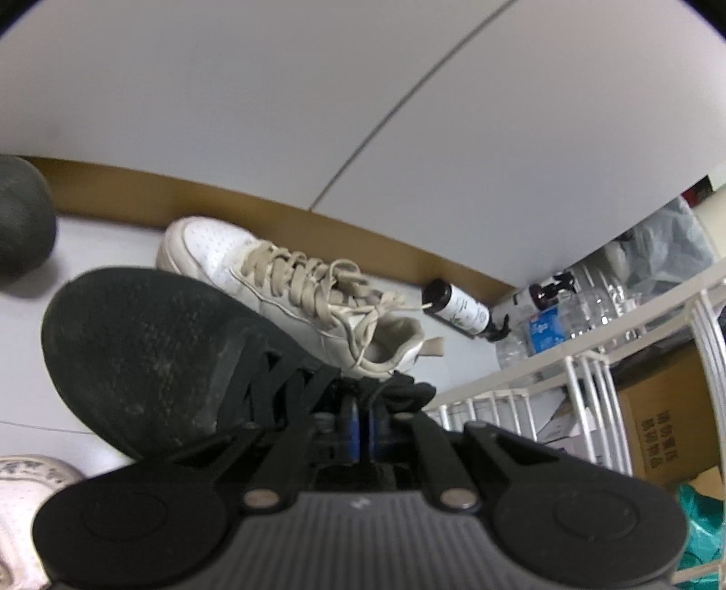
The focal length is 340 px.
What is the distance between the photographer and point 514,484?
0.201 feet

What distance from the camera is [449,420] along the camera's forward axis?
0.464m

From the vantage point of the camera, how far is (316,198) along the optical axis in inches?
12.66

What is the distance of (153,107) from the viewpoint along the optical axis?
184 millimetres

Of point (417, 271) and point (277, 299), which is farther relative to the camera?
point (417, 271)

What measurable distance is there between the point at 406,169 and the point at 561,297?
0.430m

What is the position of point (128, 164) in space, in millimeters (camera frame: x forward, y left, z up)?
(223, 204, 137)

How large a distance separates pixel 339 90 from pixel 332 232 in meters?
0.180

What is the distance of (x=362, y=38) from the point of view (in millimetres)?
172

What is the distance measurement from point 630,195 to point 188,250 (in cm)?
57.3

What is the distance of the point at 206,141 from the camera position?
0.230 metres

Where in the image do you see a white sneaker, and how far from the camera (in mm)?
(291, 286), 284 mm

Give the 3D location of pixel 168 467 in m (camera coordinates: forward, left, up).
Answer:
(0.069, 0.048, -0.038)

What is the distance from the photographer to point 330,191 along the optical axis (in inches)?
12.38

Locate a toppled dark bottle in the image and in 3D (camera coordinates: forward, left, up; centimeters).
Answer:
(458, 309), at (52.6, -16.3, 1.3)

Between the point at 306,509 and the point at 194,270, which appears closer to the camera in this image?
the point at 306,509

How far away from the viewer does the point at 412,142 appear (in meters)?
0.269

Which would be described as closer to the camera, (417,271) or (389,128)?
(389,128)

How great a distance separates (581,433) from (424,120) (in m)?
0.330
